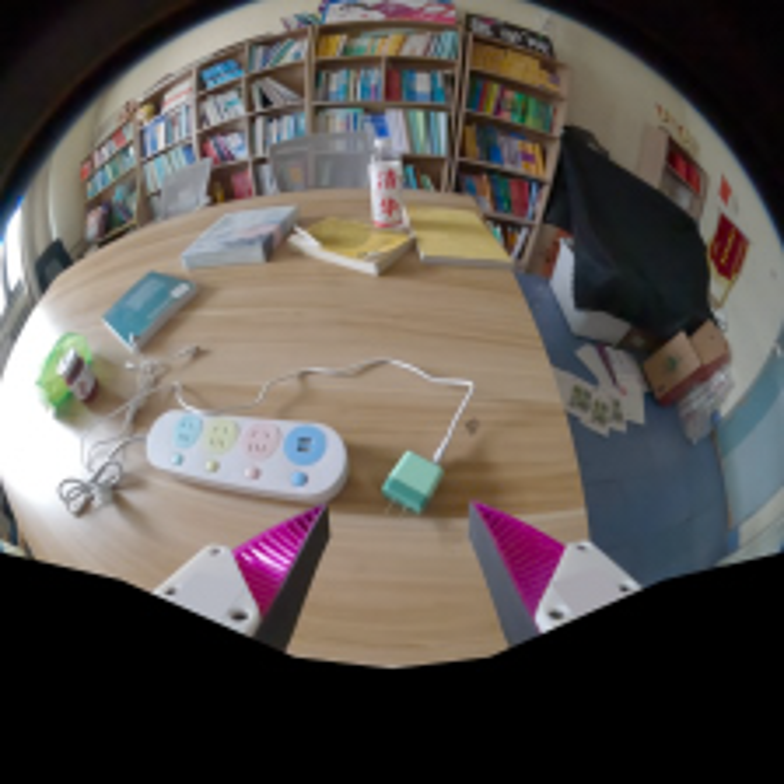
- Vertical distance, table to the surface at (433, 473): 2.8 cm
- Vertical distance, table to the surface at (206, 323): 0.0 cm
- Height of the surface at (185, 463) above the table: 3.0 cm
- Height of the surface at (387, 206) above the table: 7.2 cm
